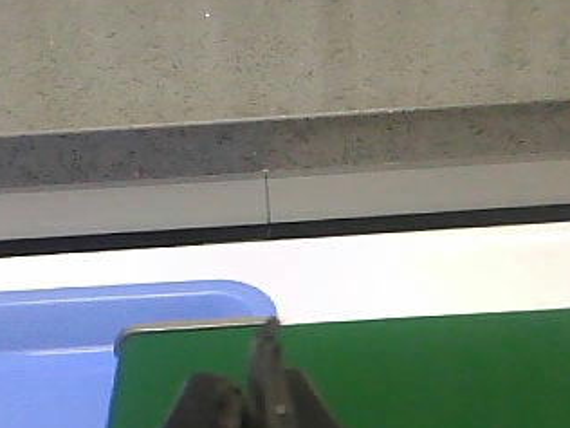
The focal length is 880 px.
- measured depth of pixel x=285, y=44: 66.5 cm
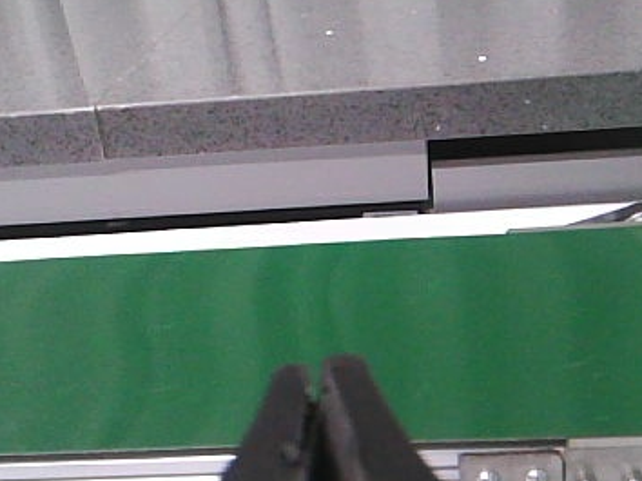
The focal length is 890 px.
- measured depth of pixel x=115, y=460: 31.6 cm
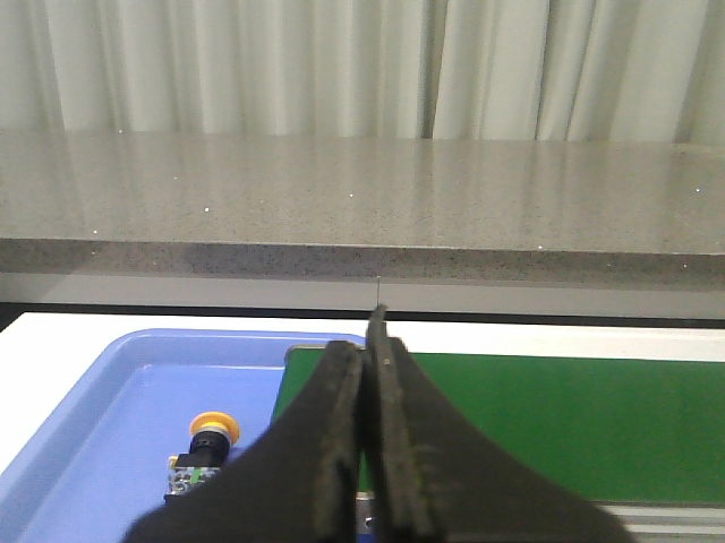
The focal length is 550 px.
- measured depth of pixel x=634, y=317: 64.9 cm
